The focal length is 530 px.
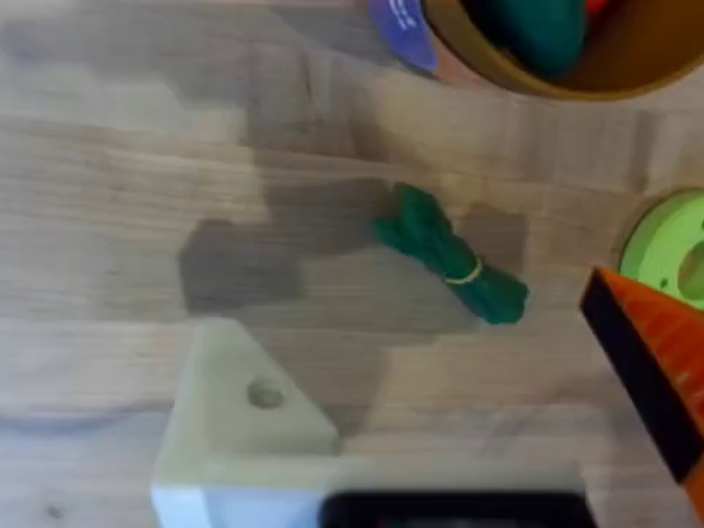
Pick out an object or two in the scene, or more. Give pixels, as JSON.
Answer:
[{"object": "bare white holder", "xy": [245, 430]}]

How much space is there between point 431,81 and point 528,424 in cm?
22.0

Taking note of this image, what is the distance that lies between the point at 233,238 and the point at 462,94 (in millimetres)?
136

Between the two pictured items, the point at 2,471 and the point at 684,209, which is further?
the point at 684,209

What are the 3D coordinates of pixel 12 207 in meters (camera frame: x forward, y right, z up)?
(0.229, -0.148, 0.025)

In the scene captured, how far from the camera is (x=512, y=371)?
329mm

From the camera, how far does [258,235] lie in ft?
0.861

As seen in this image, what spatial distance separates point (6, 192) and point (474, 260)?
0.719 feet

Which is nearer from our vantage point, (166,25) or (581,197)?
(166,25)

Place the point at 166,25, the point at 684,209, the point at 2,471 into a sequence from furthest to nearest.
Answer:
1. the point at 684,209
2. the point at 2,471
3. the point at 166,25

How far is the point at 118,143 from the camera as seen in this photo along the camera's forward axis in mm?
234

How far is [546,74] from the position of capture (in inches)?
7.35

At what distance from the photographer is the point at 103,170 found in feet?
0.771

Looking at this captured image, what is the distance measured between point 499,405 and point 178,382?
193 millimetres

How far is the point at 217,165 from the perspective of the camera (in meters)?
0.248

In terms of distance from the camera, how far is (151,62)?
0.229 m

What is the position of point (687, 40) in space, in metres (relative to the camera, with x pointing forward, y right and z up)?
(0.202, 0.124, 0.083)

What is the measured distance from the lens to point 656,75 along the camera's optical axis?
0.639 ft
